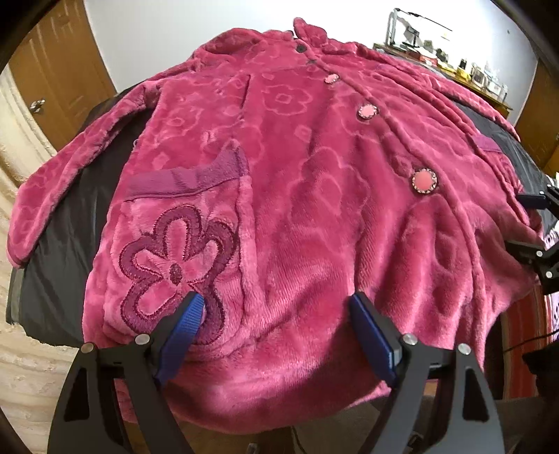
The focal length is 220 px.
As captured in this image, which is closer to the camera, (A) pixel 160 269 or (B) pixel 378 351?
(B) pixel 378 351

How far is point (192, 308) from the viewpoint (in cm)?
9.4

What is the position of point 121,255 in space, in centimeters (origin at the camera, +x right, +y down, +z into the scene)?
(-11.0, 1.3, 12.2)

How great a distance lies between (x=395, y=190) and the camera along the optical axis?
0.429 feet

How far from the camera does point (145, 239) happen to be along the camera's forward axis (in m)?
0.129

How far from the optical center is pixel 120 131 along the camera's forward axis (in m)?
0.248

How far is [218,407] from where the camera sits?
8.5cm

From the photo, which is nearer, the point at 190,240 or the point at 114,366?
the point at 114,366

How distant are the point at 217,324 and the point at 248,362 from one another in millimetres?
25

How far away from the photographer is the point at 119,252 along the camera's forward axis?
0.405ft

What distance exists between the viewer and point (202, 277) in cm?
11.7

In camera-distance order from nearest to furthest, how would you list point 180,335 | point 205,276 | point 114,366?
point 114,366, point 180,335, point 205,276

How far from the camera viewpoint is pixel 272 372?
0.303 feet

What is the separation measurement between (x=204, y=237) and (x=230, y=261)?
24 mm

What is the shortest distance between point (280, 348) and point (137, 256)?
10.8cm

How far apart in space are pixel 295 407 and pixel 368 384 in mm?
40

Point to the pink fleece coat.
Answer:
(297,196)

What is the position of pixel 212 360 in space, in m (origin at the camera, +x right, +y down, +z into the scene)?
(-0.034, 0.064, 0.095)
